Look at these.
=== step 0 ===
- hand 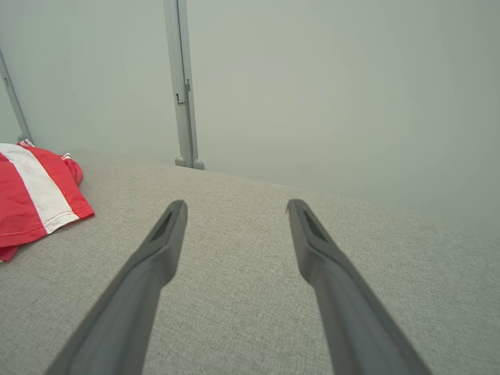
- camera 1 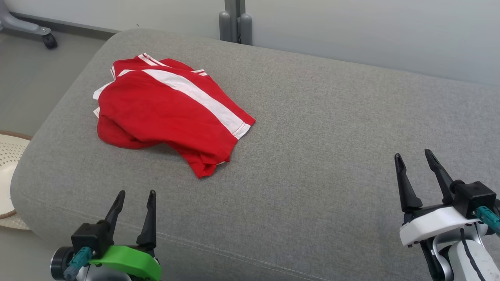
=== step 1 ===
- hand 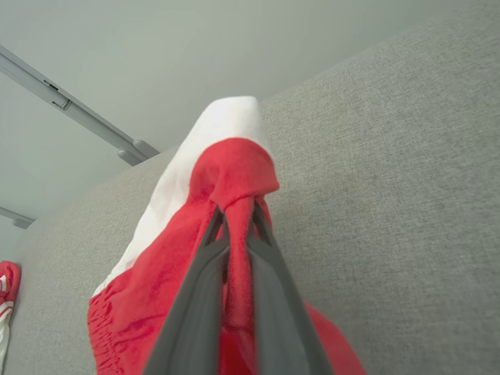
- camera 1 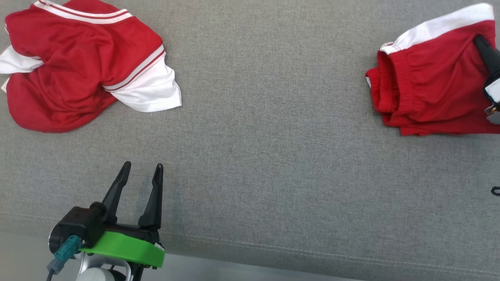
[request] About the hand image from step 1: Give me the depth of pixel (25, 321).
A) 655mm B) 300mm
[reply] B
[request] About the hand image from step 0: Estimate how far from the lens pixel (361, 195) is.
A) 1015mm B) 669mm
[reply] B
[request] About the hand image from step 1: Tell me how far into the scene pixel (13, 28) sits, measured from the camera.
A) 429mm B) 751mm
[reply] A
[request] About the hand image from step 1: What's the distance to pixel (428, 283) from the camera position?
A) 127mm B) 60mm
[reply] A
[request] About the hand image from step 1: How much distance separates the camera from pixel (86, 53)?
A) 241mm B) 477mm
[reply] B
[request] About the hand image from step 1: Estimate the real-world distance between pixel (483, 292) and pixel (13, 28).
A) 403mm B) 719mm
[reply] B
